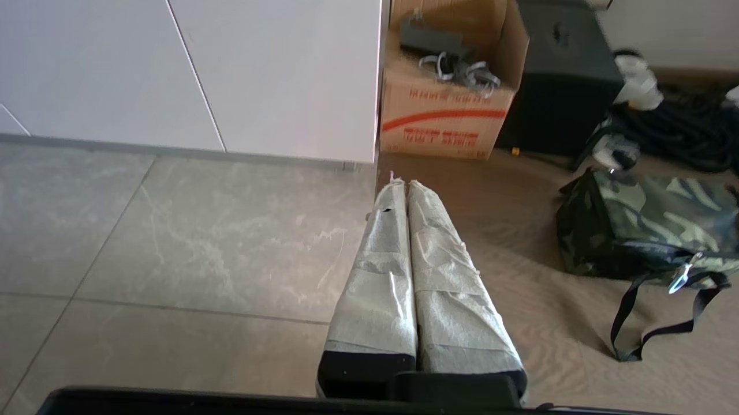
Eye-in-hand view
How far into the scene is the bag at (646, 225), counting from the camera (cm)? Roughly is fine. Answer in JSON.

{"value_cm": 71}

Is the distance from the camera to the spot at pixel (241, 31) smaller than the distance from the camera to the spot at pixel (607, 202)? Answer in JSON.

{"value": true}

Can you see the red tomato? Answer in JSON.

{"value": false}

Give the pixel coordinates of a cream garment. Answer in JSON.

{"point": null}

